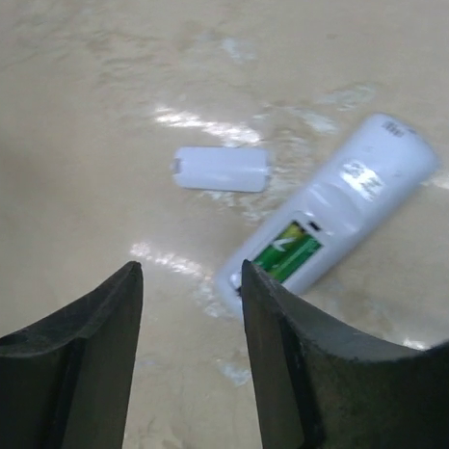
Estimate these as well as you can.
Keeping the gripper fixed, to line up with it the green batteries at (290, 249) would have to be pushed in this view to the left.
Increasing the gripper's distance from the remote control at (338, 206) requires a lateral move to the left.
